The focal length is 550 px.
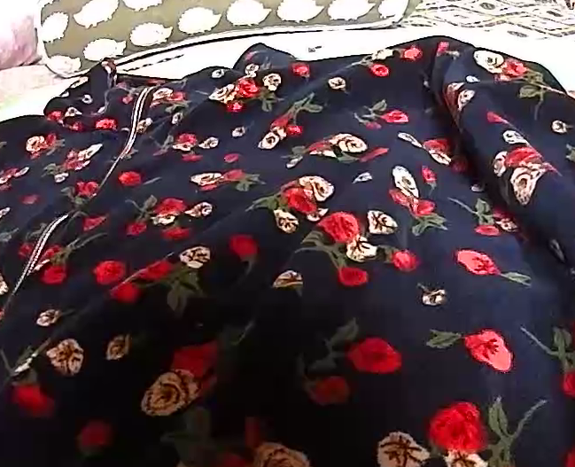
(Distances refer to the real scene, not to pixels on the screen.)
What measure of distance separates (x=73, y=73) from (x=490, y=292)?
1.812ft

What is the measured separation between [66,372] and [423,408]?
10.0 cm

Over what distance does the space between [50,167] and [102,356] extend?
202 millimetres

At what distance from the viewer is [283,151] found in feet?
0.907

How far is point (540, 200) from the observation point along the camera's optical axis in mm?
175

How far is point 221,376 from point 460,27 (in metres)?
0.654

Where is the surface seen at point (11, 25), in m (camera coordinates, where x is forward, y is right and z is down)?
(0.730, -0.427, -0.351)

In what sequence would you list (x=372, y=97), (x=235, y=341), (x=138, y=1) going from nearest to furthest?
(x=235, y=341) < (x=372, y=97) < (x=138, y=1)

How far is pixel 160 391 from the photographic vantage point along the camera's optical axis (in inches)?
5.59

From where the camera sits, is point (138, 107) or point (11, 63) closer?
point (138, 107)

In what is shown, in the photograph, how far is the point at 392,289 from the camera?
6.52 inches

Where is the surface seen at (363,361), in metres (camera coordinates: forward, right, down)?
(0.142, 0.020, 0.034)

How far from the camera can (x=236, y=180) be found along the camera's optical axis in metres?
0.248

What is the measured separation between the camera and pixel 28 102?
528 mm

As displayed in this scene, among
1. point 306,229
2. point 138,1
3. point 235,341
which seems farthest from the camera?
point 138,1

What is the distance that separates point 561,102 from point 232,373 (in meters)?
0.198

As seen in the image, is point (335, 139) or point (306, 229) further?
point (335, 139)

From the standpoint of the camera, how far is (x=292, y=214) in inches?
8.05

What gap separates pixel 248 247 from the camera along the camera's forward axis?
0.188 metres

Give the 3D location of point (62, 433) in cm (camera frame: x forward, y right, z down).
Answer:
(12.7, -6.0, 4.8)

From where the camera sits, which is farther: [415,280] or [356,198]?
[356,198]

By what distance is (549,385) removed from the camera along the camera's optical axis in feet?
0.430

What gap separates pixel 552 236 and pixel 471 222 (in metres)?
0.039
